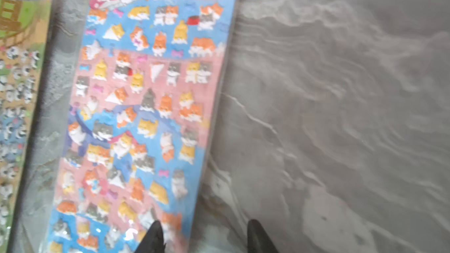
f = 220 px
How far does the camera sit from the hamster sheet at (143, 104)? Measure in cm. The estimated depth of the hamster sheet at (143, 104) from the camera is 12.4 cm.
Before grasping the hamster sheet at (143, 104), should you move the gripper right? Nope
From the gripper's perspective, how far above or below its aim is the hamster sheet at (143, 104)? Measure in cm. On the wrist cam picture, the hamster sheet at (143, 104) is away from where the fingers aim, vertically, by 3.4 cm up.
